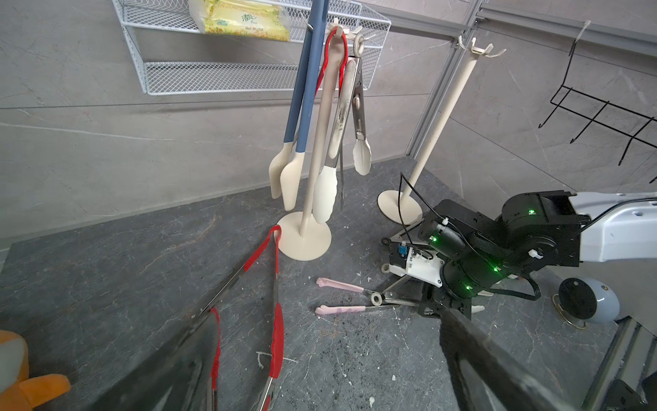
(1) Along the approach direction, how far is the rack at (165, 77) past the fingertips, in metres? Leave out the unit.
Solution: 0.35
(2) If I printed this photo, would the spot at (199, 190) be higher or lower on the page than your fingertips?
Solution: higher
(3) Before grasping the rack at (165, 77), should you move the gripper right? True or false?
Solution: false
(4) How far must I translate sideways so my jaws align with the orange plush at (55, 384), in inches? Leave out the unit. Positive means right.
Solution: -14
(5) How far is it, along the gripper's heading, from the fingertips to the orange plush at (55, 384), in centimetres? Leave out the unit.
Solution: 10
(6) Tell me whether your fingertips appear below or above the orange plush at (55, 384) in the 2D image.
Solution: above
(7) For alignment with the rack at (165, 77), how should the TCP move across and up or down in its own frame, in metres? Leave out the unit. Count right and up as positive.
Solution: [-0.26, 0.08]
